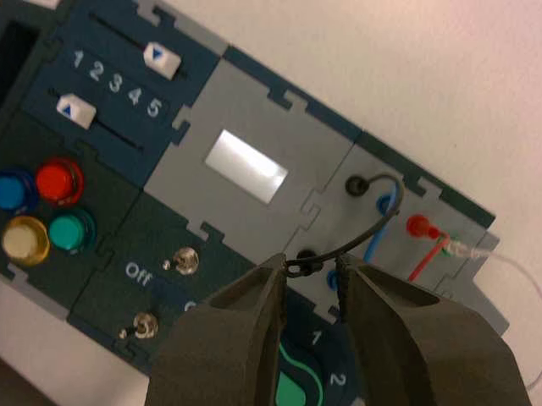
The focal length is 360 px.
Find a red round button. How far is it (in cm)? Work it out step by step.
Pixel: (60, 185)
Edges: (59, 158), (59, 205)
Size in pixels = 205 - 158 = 47 px
Real size ≈ 3.1 cm
Distance = focal length · real size / size in pixels = 360 · 3.1 / 47 = 23.7 cm
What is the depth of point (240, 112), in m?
0.228
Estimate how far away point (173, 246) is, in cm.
23.7
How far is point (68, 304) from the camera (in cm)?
24.5
